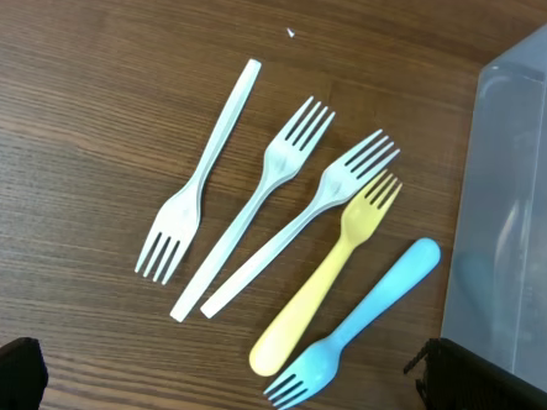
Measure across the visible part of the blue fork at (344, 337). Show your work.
Actual size ≈ 15.5 cm
Opposite edges: (276, 406), (437, 246)
Apparent size = √((437 - 276)² + (406 - 246)²) = 227 px
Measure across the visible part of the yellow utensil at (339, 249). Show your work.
Actual size ≈ 16.5 cm
Opposite edges: (257, 373), (390, 174)
Apparent size = √((390 - 257)² + (373 - 174)²) = 239 px
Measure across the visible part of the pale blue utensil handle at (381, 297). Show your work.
Actual size ≈ 9.9 cm
Opposite edges: (335, 343), (435, 244)
Apparent size = √((435 - 335)² + (343 - 244)²) = 141 px
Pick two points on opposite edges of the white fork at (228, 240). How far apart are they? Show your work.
Actual size ≈ 17.9 cm
Opposite edges: (176, 319), (320, 102)
Apparent size = √((320 - 176)² + (319 - 102)²) = 260 px
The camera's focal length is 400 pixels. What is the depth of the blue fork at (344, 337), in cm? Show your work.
Depth = focal length · actual size / apparent size = 400 · 15.5 / 227 = 27.3 cm
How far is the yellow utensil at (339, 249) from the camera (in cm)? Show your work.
Depth = focal length · actual size / apparent size = 400 · 16.5 / 239 = 27.6 cm
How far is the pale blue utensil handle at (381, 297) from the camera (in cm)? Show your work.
Depth = focal length · actual size / apparent size = 400 · 9.9 / 141 = 28.1 cm
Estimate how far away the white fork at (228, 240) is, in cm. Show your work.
Depth = focal length · actual size / apparent size = 400 · 17.9 / 260 = 27.5 cm
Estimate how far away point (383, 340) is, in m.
0.272
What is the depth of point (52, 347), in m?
0.235
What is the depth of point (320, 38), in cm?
29.5
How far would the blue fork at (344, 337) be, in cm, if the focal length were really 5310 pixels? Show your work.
Depth = focal length · actual size / apparent size = 5310 · 15.5 / 227 = 362.6 cm
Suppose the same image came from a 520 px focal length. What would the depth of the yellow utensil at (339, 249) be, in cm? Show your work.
Depth = focal length · actual size / apparent size = 520 · 16.5 / 239 = 35.9 cm
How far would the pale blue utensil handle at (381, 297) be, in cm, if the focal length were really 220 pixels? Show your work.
Depth = focal length · actual size / apparent size = 220 · 9.9 / 141 = 15.4 cm
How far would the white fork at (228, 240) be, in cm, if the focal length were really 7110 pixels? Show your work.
Depth = focal length · actual size / apparent size = 7110 · 17.9 / 260 = 489.5 cm
